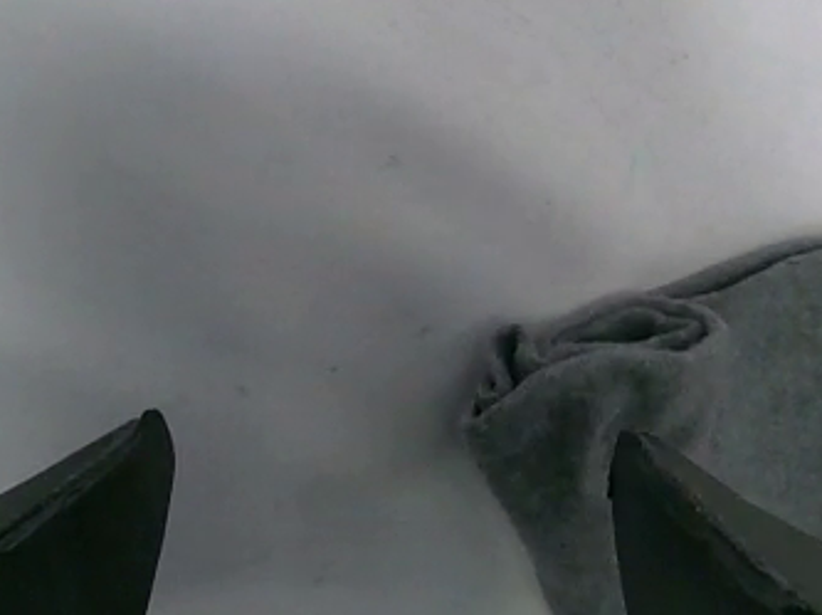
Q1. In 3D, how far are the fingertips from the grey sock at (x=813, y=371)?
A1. 11.8 cm

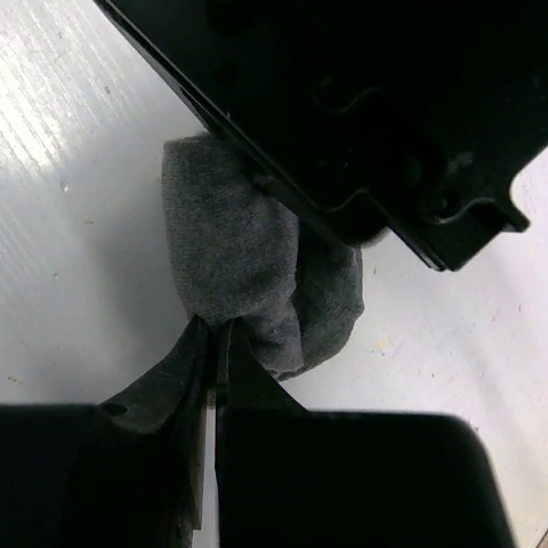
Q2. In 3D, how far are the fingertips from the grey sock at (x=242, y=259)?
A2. 2.9 cm

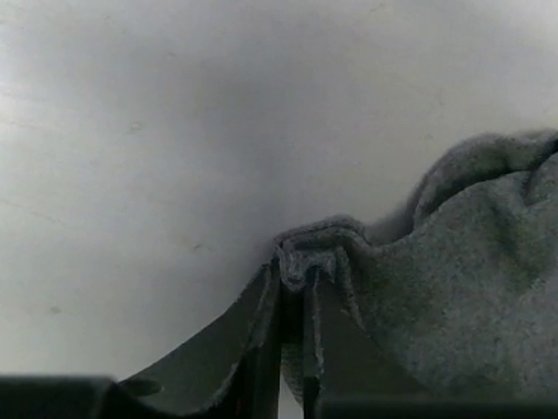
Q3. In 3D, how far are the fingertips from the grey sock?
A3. 8.2 cm

